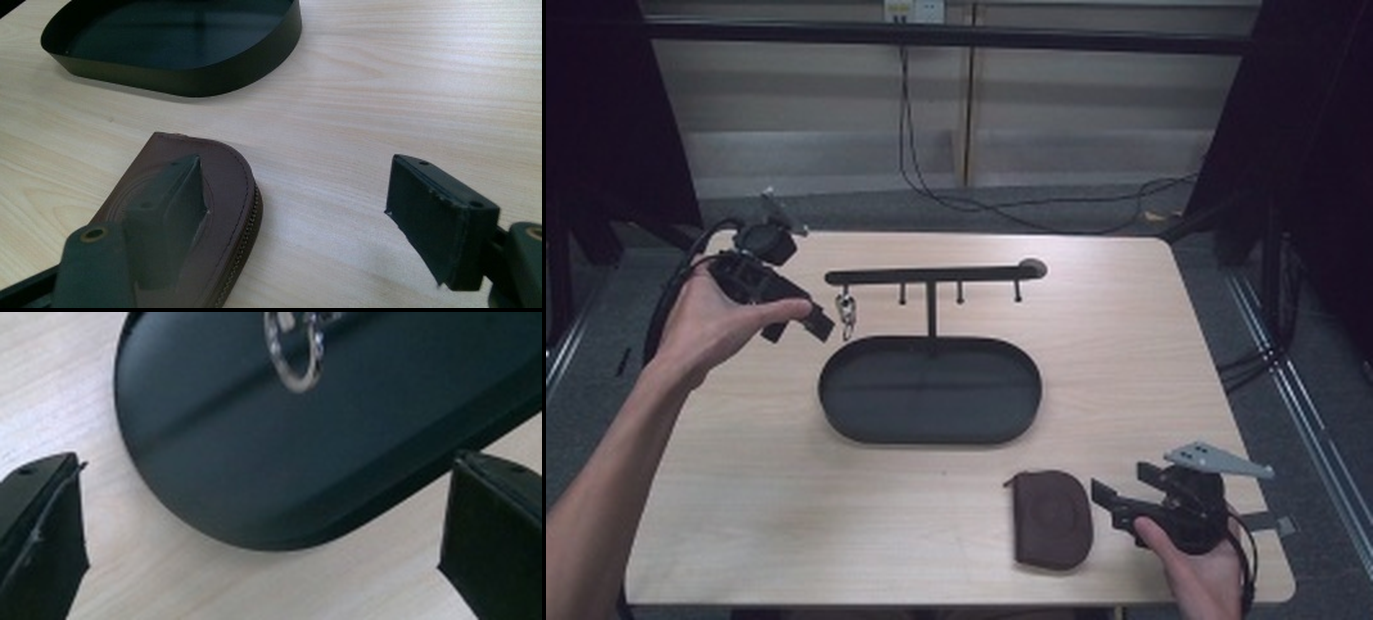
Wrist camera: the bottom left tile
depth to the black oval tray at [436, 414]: 30.8 centimetres
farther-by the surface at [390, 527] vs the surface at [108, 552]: 3.9 centimetres
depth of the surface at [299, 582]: 28.5 centimetres
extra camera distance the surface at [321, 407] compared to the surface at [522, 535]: 20.6 centimetres
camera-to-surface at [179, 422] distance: 27.1 centimetres
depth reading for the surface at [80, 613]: 25.5 centimetres
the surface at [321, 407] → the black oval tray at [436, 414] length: 6.5 centimetres
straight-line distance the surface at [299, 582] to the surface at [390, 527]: 5.7 centimetres
